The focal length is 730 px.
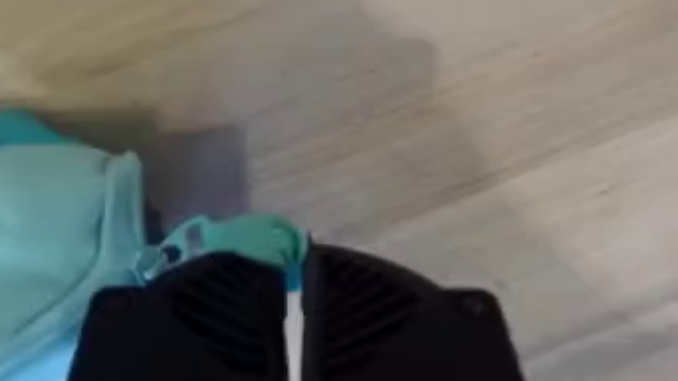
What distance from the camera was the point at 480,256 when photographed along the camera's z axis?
0.926 ft

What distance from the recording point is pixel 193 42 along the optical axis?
218mm

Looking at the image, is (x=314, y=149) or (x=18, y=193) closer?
(x=18, y=193)

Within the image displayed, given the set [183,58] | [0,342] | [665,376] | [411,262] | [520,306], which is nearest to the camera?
[0,342]

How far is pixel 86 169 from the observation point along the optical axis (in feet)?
0.661

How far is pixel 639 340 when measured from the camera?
0.324 m

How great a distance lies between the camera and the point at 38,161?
0.203 meters

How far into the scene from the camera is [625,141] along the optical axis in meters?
0.275

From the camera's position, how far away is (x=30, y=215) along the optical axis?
7.89 inches

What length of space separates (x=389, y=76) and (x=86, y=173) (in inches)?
3.99

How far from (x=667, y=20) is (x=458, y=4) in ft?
0.252

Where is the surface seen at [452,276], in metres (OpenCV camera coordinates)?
(0.043, 0.033, 0.284)

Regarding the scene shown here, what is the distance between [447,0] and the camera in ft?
0.766

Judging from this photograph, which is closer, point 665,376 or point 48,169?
point 48,169

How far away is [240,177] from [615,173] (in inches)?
5.58

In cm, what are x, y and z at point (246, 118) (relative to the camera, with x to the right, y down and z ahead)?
(-3.0, -2.3, 23.3)

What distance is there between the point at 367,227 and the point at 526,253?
0.220ft

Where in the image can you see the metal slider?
[159, 260]
